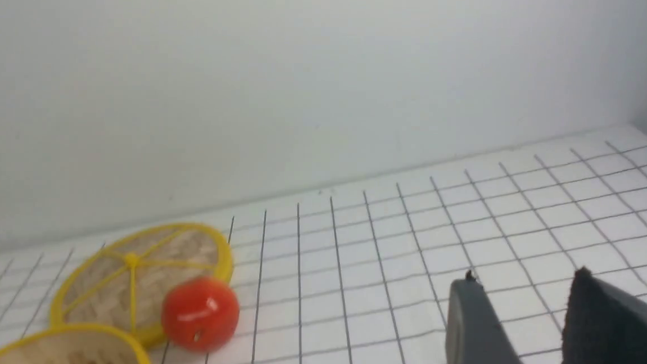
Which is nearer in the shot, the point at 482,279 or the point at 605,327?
the point at 605,327

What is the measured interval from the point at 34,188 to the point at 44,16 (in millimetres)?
251

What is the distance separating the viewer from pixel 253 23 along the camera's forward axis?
0.603m

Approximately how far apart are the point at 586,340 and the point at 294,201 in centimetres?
64.1

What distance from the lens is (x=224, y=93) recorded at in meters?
0.649

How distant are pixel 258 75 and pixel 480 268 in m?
0.347

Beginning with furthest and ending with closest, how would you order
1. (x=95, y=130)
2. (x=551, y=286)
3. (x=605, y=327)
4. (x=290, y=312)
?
(x=95, y=130) → (x=290, y=312) → (x=551, y=286) → (x=605, y=327)

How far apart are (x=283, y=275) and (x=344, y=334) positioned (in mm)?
125

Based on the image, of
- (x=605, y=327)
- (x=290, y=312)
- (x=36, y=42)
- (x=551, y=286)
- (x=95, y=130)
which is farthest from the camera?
(x=95, y=130)

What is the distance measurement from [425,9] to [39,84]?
47.7cm

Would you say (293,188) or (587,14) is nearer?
(587,14)

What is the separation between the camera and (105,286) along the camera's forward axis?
600 mm

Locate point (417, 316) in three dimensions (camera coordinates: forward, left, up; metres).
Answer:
(0.503, -0.093, -0.133)

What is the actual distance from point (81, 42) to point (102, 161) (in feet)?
0.536

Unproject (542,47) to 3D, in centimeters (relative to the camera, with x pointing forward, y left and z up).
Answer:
(64.1, -27.1, 16.7)

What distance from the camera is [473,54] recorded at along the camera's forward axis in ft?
2.097

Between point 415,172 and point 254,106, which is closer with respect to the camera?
point 254,106

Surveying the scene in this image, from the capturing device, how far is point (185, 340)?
490mm

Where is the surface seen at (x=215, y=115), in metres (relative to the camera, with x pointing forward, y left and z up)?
(0.665, 0.140, 0.087)

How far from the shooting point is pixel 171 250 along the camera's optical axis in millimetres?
635

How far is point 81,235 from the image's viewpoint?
76.8 cm

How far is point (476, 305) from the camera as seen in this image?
3.84 inches

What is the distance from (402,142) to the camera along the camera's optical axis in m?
0.702
